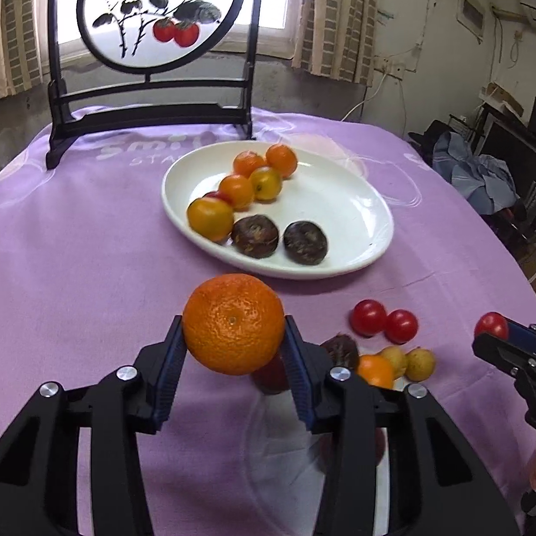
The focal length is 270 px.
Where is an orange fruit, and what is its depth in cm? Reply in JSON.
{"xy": [232, 315], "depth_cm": 10.2}
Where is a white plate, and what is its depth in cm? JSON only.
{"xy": [324, 193], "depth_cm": 32.7}
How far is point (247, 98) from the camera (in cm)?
39.3
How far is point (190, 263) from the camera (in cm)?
23.3
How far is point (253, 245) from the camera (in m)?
0.220
